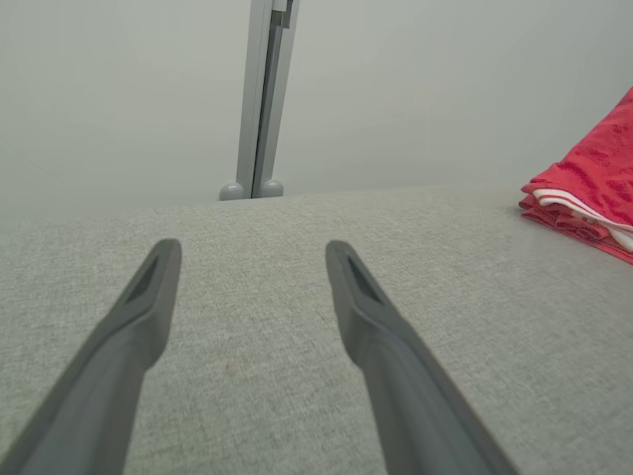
- Say how far the point at <132, 18> is from the grey post at <265, 75>.
- approx. 0.193m
- How far away from the viewer does the grey post at <265, 75> sit?
- approx. 0.537m
- Of the point at <505, 276> and the point at <132, 18>, which is a longer way from the camera?
- the point at <132, 18>
- Find the depth of the point at <245, 152>.
- approx. 0.567m
- Let me check the distance from the point at <345, 1> to the point at <354, 237>.
- approx. 0.416m
- What's the camera depth reading for the point at <132, 368>?
- approx. 0.067m
